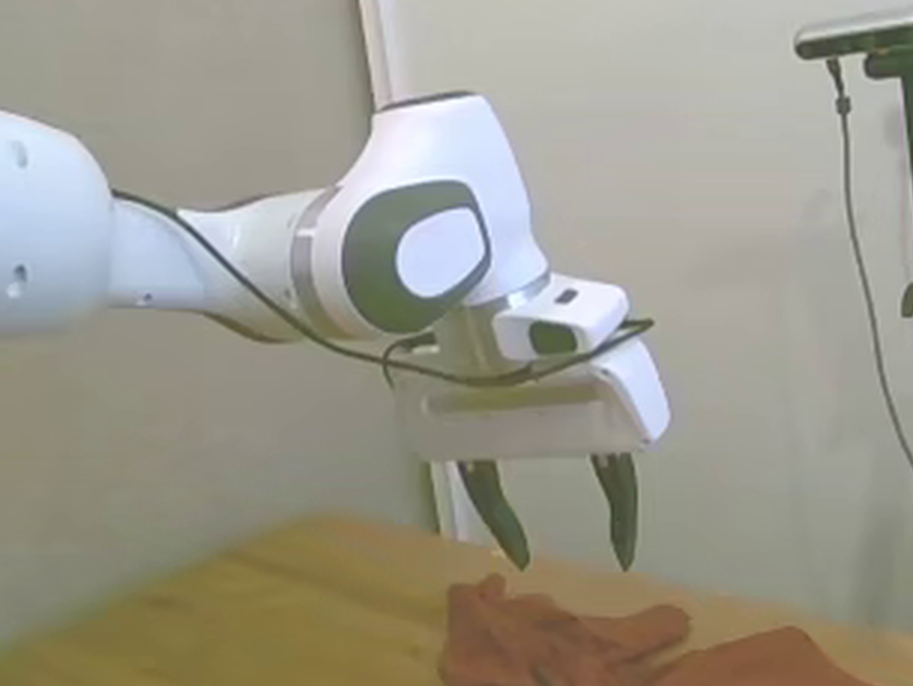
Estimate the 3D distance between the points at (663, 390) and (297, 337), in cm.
24.1
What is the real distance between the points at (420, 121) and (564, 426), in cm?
22.4
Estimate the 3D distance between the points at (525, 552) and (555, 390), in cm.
15.5
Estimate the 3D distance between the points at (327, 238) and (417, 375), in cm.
18.4
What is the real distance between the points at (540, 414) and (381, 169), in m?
0.205
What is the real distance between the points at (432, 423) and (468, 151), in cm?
21.5
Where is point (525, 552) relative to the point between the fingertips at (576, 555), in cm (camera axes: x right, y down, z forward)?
-3.7, 0.0, 1.7
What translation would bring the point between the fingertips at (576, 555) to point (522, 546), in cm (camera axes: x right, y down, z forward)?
-3.9, -0.5, 1.4
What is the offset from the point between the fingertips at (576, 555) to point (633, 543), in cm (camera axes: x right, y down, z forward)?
3.8, -1.3, -2.9
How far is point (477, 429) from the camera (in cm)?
83.8
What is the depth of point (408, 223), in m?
0.676
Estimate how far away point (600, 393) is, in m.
0.776
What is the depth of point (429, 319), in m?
0.701
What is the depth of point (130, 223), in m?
0.679
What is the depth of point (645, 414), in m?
0.762
